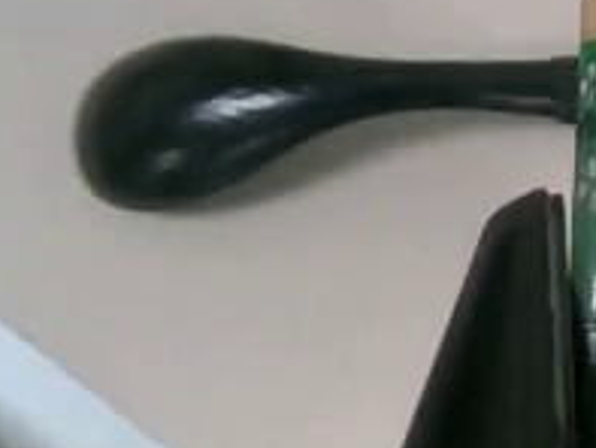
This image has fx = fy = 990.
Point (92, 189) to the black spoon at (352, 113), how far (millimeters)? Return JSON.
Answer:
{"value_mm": 66}
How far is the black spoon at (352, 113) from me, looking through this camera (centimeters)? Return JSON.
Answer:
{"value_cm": 22.9}
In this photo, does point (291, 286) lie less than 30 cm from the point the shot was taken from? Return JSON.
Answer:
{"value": true}
